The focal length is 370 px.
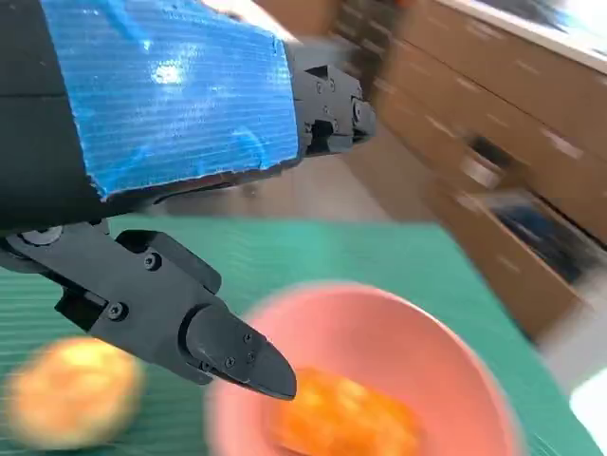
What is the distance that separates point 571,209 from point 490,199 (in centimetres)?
27.9

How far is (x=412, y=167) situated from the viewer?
6.788 feet

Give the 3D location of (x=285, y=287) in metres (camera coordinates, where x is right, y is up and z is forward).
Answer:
(-0.020, -0.066, 0.431)

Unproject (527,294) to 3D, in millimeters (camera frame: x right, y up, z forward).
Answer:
(797, -228, 1303)

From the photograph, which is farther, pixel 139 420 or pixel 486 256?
pixel 486 256

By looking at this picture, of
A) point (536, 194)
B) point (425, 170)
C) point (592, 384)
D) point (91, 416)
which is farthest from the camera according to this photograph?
point (425, 170)

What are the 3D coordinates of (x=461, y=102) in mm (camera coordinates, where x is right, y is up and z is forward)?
(785, 632, 1824)

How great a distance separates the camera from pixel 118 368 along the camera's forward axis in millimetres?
274

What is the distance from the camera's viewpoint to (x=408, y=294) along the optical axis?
464mm

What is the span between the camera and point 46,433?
246 millimetres

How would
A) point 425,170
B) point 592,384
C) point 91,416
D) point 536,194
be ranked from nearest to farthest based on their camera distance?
point 91,416
point 592,384
point 536,194
point 425,170

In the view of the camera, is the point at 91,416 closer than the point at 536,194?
Yes

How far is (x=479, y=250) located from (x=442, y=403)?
133.4cm

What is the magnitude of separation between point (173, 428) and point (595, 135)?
1.568m

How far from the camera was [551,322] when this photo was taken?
1231mm

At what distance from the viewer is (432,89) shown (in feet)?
6.592

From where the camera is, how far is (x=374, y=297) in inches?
12.48

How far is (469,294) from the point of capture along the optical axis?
1.591 ft

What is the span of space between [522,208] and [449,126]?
0.633 m

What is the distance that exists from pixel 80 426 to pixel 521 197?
1675 millimetres

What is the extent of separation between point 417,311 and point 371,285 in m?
0.146

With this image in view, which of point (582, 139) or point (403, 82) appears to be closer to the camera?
point (582, 139)

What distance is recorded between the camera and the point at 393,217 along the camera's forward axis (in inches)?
64.89
